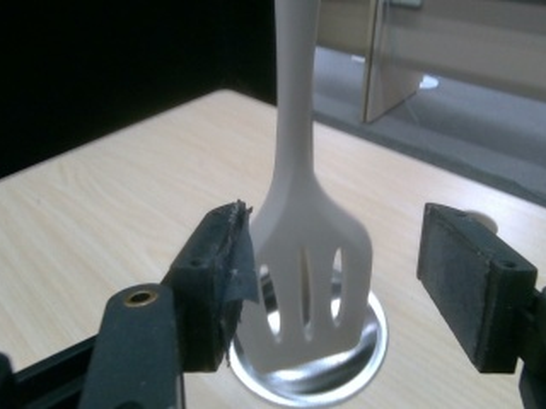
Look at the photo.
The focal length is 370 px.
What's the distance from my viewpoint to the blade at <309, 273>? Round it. Approximately 18 centimetres.
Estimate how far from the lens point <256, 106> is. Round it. Roughly 69 centimetres from the viewpoint.
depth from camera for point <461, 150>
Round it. Roughly 171 centimetres from the viewpoint.
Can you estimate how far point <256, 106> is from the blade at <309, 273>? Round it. 55 centimetres or so.
